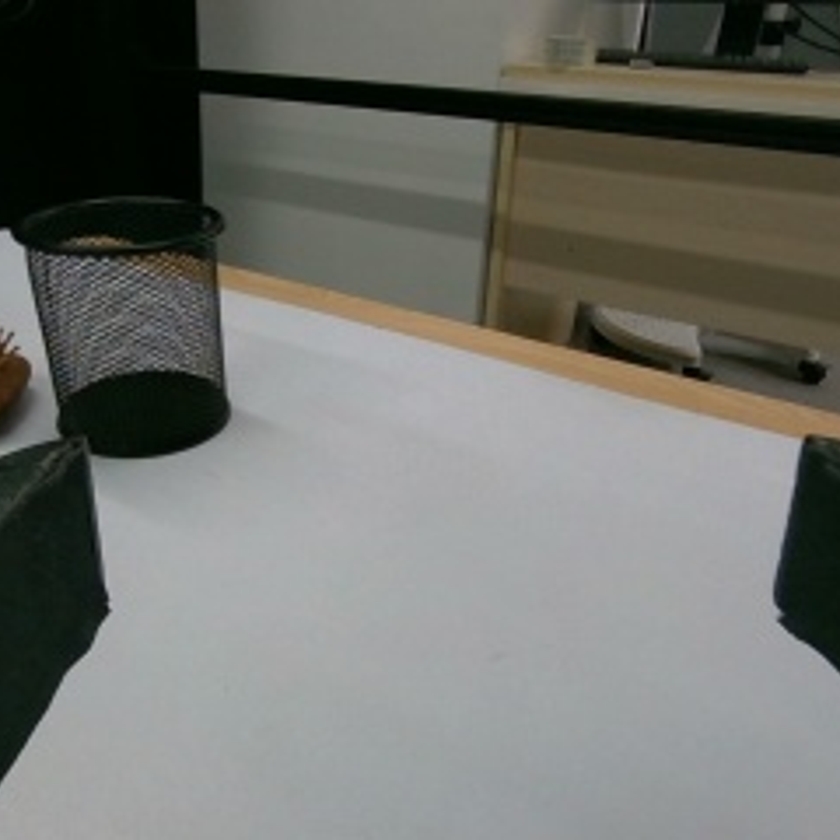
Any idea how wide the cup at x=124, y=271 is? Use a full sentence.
Width-wise, the cup at x=124, y=271 comes in at 7.4cm.
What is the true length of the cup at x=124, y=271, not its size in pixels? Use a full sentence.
The maximum extent of the cup at x=124, y=271 is roughly 12.5cm.
